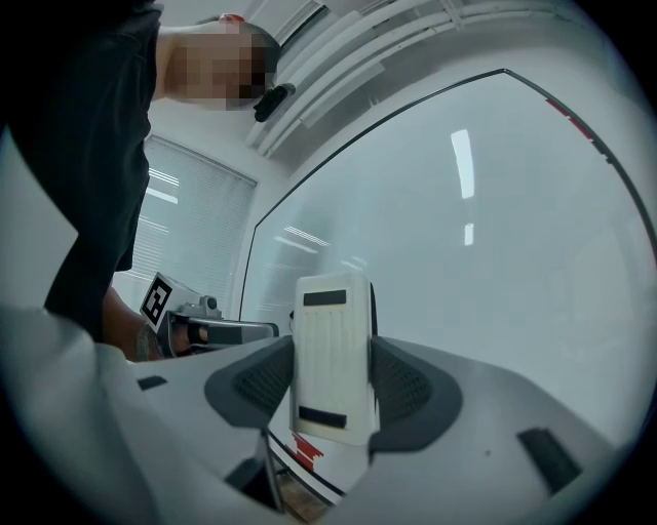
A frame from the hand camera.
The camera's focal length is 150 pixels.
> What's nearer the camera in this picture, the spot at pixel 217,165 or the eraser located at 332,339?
eraser located at 332,339
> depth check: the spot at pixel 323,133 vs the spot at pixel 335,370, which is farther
spot at pixel 323,133
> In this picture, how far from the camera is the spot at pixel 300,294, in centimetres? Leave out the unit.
10.5
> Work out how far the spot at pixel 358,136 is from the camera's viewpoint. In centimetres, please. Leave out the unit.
39.1
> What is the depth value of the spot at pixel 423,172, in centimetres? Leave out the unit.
22.9
